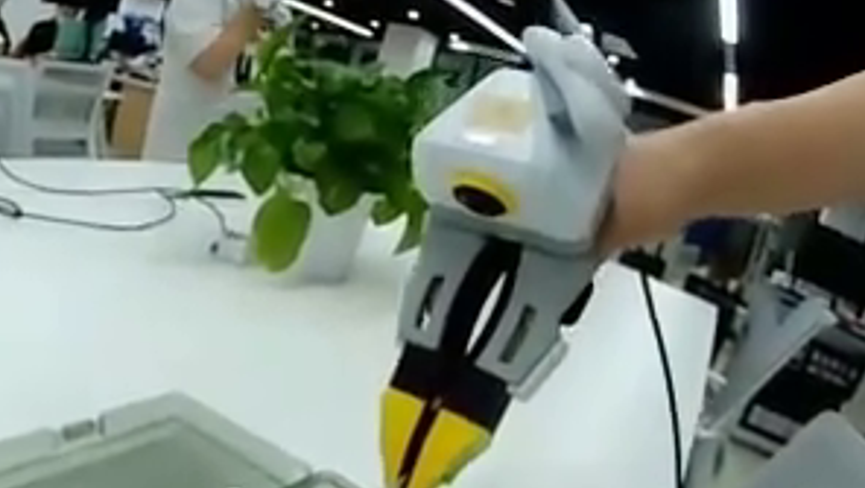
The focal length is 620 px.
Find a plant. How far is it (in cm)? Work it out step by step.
Pixel: (325, 144)
Edges: (281, 270), (343, 66)
Apparent size = √((343 - 281)² + (270 - 66)²) = 213 px
True size ≈ 25.9 cm
Depth = focal length × true size / apparent size = 620 × 25.9 / 213 = 75.4 cm
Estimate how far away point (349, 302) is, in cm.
74.6
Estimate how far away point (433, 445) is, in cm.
25.7
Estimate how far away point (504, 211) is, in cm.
23.1
